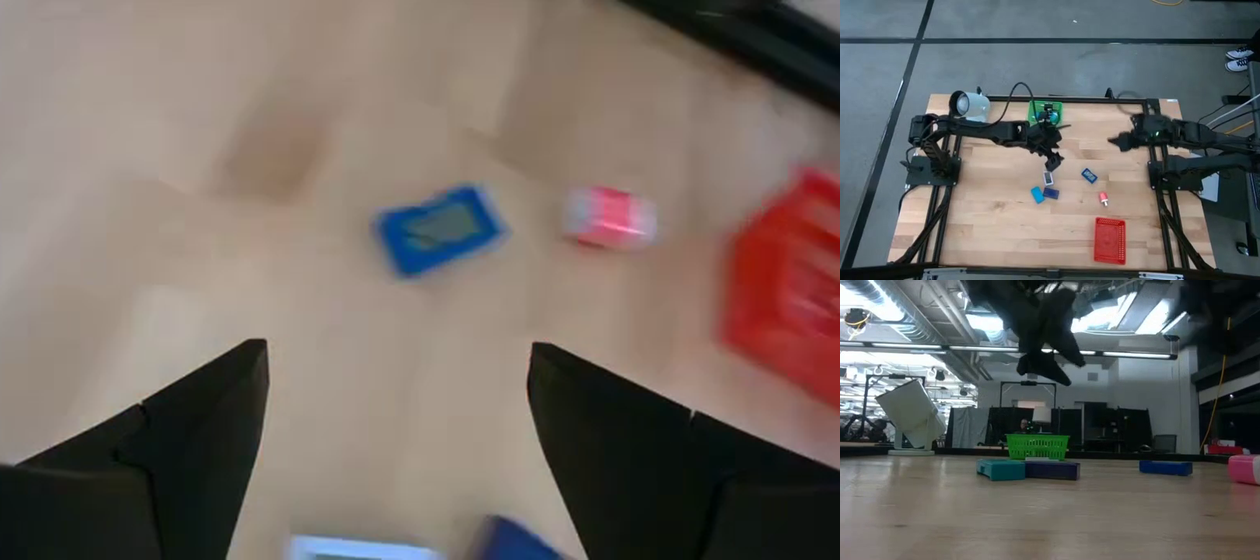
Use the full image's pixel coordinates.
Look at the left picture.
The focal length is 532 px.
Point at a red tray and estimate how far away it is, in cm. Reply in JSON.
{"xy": [799, 290], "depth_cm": 29.3}
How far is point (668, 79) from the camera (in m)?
0.405
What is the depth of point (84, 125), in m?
0.267
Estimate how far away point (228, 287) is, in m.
0.257
